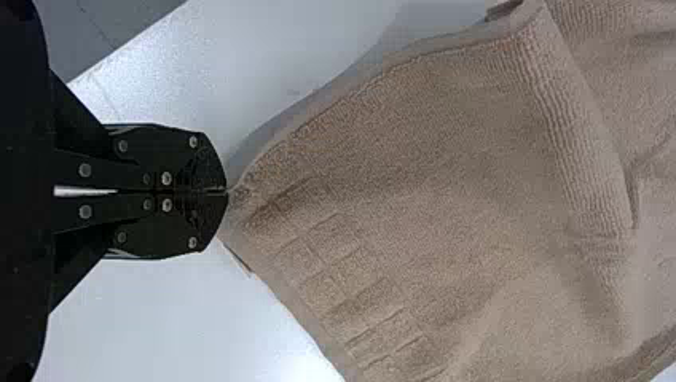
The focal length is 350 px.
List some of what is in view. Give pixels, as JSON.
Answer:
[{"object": "towel", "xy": [447, 174]}]

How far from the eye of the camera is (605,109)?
0.792 feet

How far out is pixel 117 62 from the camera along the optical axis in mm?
204
